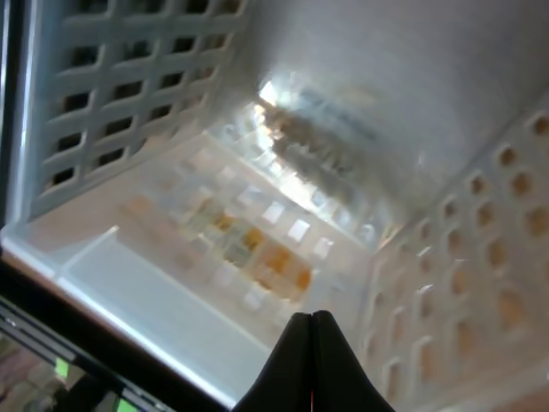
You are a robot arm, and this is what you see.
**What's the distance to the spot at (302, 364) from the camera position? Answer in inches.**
2.6 inches

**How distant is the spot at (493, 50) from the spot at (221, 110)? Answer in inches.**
4.5 inches

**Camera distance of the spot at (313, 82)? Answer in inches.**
6.0 inches

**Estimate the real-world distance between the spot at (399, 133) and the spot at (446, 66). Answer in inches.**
1.2 inches

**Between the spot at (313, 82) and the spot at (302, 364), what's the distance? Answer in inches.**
4.6 inches

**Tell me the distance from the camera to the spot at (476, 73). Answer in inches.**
5.0 inches

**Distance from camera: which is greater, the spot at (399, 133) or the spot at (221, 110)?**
the spot at (221, 110)

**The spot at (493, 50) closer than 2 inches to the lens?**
no

